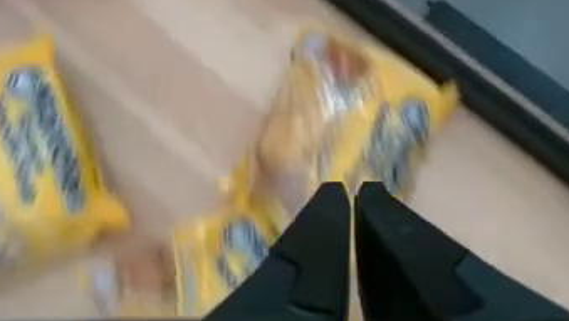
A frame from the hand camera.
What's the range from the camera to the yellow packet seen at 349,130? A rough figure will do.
14 in from the camera.
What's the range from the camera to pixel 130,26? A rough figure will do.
16 in from the camera.
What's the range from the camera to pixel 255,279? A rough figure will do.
3 in from the camera.
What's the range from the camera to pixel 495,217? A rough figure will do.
15 in from the camera.
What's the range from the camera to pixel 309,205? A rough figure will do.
4 in from the camera.
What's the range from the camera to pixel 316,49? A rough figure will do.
14 in from the camera.
